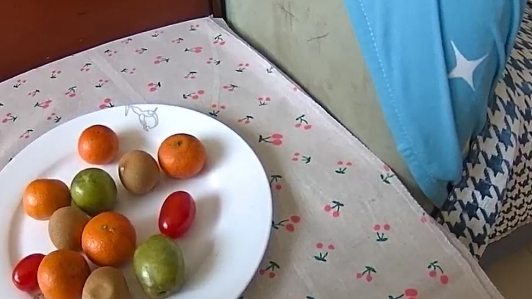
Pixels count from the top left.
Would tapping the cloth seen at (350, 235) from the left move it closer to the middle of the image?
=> No
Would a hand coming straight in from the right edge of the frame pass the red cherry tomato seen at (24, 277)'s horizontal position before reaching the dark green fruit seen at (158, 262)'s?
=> No
